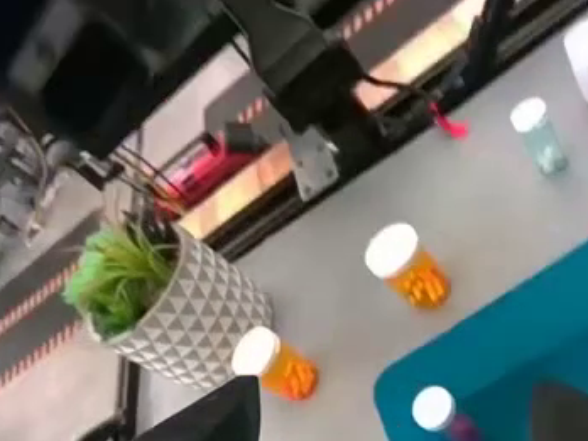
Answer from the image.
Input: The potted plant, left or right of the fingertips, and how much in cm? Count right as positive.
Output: -16.1
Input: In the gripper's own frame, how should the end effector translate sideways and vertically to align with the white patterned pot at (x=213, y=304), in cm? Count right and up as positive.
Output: -13.1, -11.2
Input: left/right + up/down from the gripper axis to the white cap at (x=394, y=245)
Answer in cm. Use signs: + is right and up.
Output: 2.4, -4.5
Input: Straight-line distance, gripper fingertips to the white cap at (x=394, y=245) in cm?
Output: 31.3
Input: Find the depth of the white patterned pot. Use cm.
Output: 48.9
